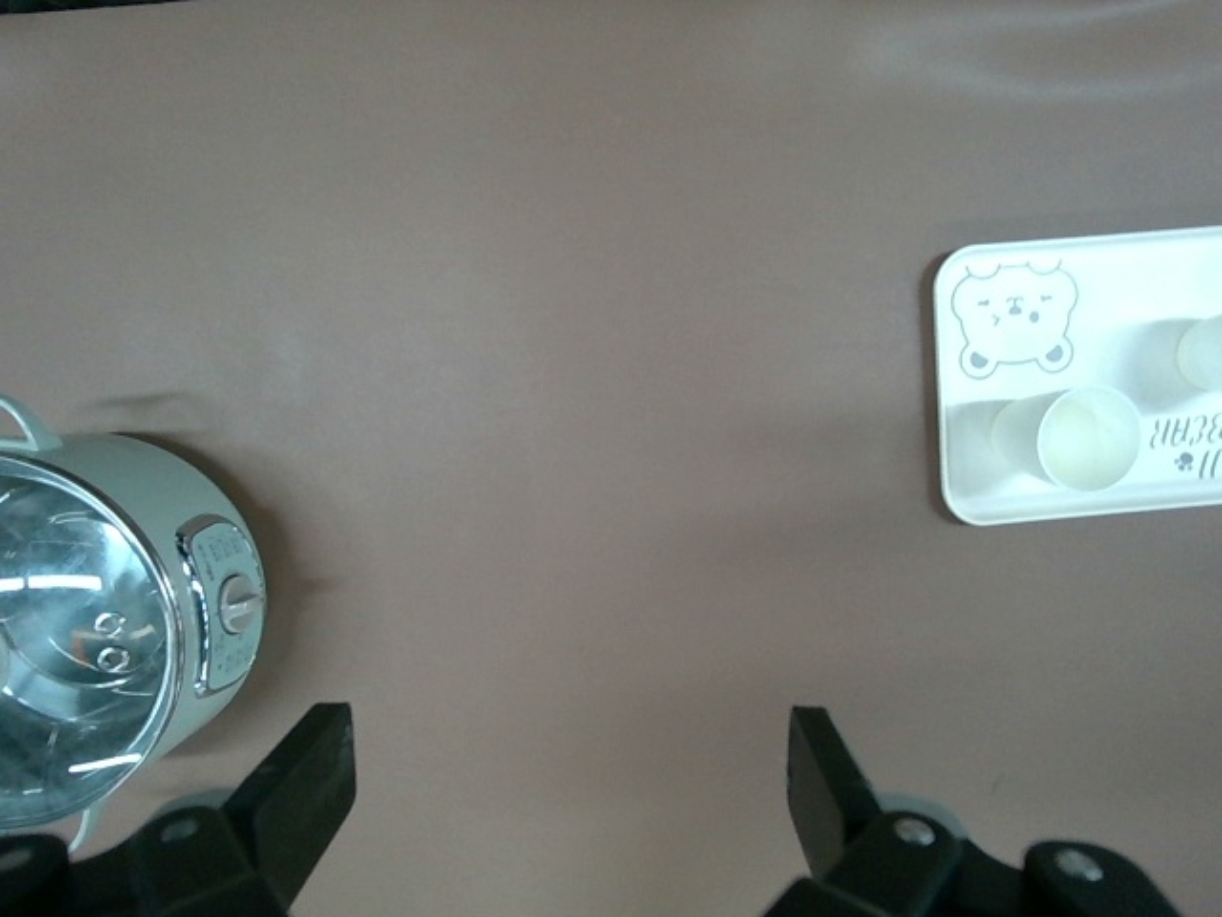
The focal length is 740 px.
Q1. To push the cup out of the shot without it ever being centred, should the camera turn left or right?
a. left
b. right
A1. a

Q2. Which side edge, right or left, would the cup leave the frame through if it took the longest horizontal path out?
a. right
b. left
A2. b

